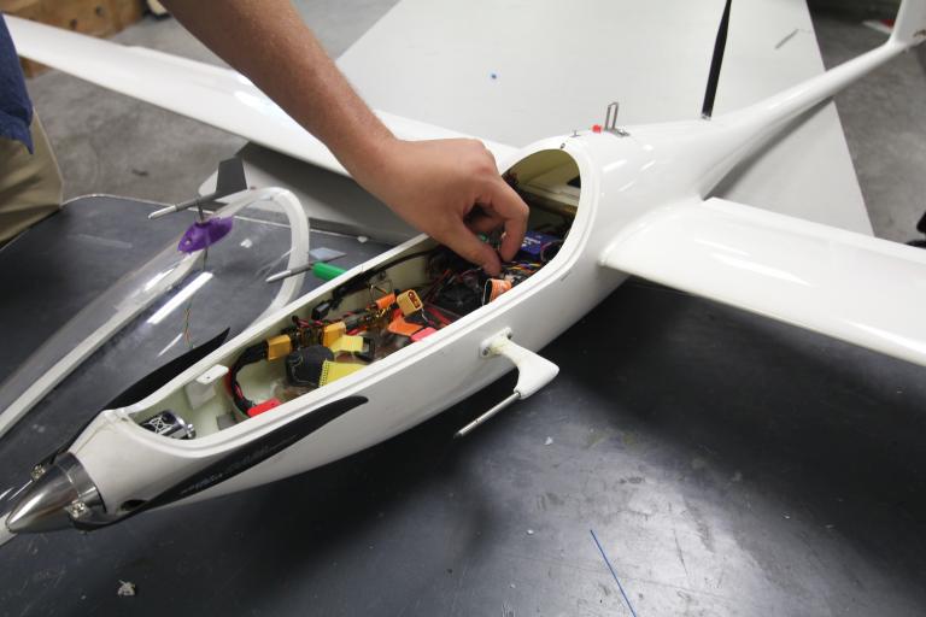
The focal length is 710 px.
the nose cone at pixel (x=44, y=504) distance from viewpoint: 507 millimetres
